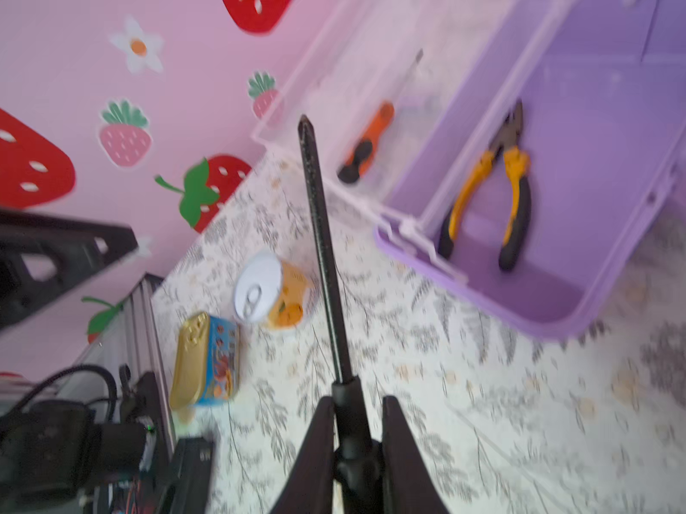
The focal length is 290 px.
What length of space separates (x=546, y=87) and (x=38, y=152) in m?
0.659

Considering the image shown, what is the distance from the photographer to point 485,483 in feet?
0.652

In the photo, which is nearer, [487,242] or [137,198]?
[487,242]

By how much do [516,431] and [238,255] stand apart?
40.6cm

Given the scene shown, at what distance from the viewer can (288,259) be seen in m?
0.396

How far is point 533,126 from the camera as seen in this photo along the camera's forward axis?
0.271m

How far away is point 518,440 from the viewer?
197mm

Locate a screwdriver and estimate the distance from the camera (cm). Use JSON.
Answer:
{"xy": [322, 249], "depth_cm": 9.0}

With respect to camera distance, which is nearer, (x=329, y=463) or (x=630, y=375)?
(x=329, y=463)

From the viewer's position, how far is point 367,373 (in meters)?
0.276

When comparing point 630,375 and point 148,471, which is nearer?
point 630,375

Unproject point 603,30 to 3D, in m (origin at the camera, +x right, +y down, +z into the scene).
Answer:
(0.232, -0.189, 0.239)

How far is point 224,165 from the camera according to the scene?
1.897 feet

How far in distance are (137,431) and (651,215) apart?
1.750 ft

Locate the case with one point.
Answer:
(545,311)

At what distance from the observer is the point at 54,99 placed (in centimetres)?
41.3

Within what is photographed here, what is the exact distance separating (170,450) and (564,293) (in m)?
0.461

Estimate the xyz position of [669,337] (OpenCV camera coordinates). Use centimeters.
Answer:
(20.8, 4.8, 17.2)

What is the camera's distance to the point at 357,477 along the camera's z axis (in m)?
0.064
